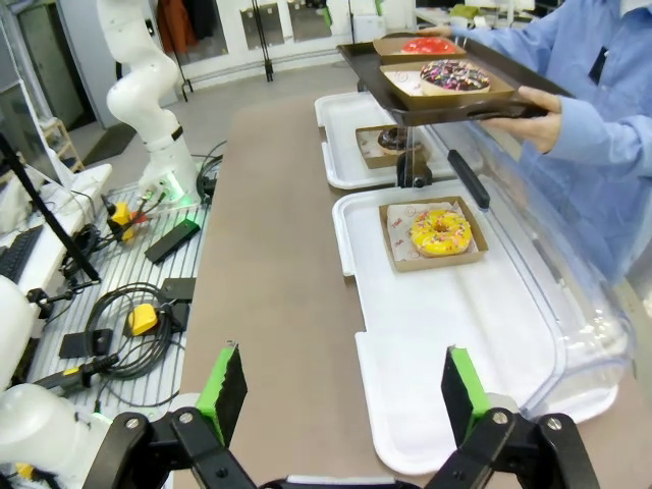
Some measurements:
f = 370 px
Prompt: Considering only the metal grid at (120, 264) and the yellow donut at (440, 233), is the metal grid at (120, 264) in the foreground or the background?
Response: the background

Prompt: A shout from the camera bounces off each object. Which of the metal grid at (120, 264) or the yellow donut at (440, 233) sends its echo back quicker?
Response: the yellow donut

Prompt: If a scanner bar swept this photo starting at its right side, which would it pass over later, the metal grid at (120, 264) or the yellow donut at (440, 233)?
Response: the metal grid

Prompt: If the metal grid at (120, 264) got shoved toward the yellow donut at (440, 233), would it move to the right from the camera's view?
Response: yes

